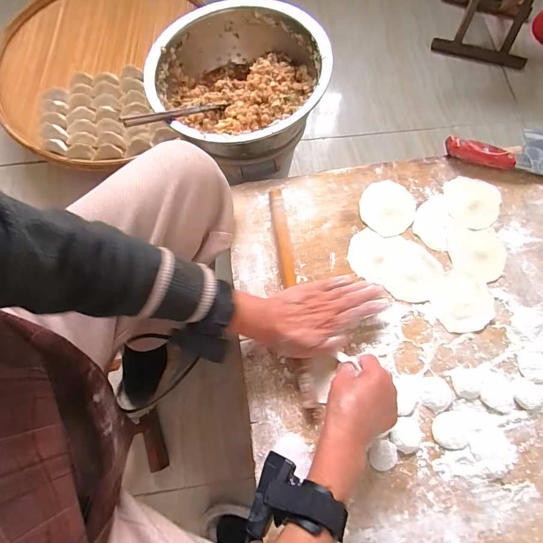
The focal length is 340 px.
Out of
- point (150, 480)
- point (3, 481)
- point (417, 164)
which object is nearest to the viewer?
point (3, 481)

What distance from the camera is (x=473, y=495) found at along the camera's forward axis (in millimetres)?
411

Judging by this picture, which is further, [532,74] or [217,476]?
[532,74]

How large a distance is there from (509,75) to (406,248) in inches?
36.19

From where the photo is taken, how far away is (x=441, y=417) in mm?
434

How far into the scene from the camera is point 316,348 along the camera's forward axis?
41.4 cm

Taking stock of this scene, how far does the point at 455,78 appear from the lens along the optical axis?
104.0 centimetres

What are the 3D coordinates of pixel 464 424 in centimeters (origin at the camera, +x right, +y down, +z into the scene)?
(24.2, 19.2, 42.9)

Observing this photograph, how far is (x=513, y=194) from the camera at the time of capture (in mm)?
524

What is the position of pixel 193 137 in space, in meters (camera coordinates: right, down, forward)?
(-0.115, -0.199, 0.508)

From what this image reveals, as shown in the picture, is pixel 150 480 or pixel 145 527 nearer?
pixel 145 527

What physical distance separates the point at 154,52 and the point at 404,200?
47.2 centimetres

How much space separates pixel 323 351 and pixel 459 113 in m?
0.94

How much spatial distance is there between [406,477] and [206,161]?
469mm

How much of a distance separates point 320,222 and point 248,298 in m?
0.18

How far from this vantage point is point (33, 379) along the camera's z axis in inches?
9.84

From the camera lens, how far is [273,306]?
421 millimetres

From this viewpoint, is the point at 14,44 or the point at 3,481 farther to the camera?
the point at 14,44

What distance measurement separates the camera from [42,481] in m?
0.22

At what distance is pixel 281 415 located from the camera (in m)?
0.44

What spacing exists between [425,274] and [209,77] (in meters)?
0.53

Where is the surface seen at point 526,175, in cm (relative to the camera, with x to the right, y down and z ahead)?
(39.4, -14.8, 52.9)

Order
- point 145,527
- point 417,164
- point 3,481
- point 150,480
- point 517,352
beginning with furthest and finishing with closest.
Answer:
1. point 150,480
2. point 417,164
3. point 517,352
4. point 145,527
5. point 3,481
